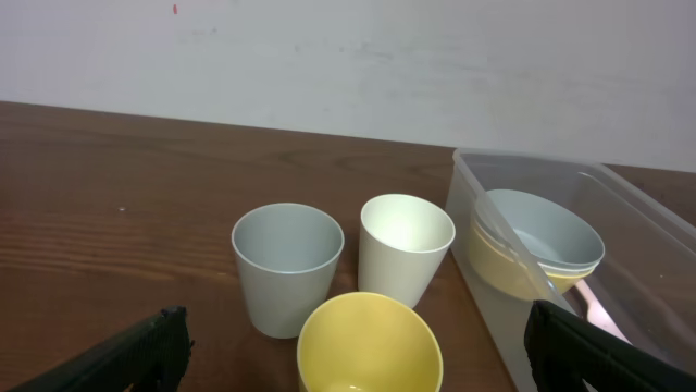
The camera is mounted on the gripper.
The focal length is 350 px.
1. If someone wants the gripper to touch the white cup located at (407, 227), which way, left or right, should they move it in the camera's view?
right
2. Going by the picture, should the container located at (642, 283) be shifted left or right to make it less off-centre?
left
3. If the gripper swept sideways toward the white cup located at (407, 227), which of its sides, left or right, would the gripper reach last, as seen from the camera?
right
